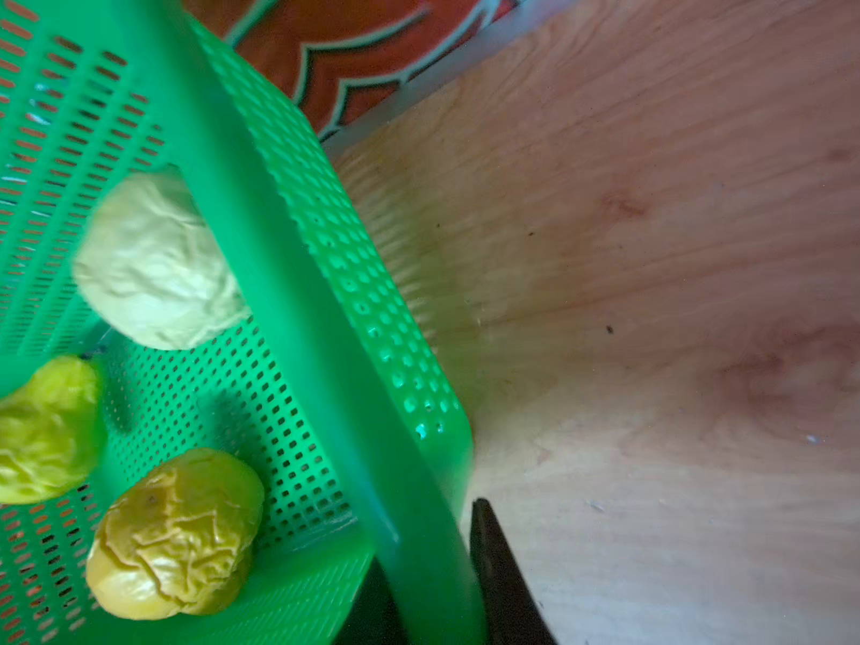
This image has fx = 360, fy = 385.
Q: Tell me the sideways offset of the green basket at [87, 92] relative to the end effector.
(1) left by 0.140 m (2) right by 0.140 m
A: 1
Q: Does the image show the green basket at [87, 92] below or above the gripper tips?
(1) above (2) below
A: 1
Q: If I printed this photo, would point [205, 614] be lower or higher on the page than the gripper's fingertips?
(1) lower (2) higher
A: 1
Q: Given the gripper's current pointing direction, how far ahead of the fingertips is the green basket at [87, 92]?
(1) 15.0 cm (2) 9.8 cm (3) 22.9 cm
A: 2
